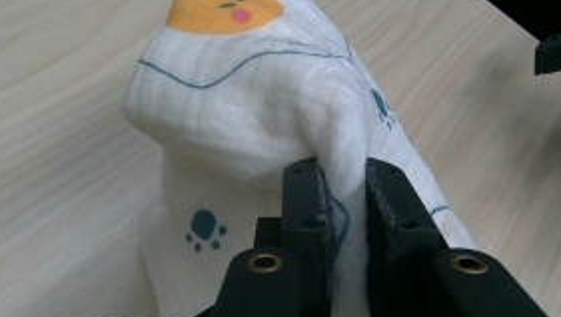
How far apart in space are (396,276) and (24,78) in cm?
19.0

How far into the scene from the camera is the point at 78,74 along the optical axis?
8.14 inches

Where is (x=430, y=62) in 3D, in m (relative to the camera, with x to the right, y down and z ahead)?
(0.101, -0.064, 0.288)

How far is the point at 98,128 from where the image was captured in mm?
196

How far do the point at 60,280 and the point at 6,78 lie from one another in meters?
0.096

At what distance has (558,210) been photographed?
0.818ft

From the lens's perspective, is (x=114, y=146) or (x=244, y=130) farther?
(x=114, y=146)

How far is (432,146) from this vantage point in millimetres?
248

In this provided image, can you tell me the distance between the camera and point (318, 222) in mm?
81

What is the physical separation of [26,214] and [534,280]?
9.35 inches

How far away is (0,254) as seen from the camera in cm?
15.9

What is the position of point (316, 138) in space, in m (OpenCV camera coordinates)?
(0.009, -0.005, 0.105)

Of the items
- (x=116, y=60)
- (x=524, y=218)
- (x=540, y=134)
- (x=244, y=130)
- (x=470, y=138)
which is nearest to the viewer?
(x=244, y=130)

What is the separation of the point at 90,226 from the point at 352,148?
0.120 m

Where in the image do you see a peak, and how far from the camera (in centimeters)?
(348, 228), 9.4 centimeters

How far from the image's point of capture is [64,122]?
193mm

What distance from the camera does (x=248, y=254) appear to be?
7.4 centimetres

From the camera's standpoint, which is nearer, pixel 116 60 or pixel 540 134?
pixel 116 60
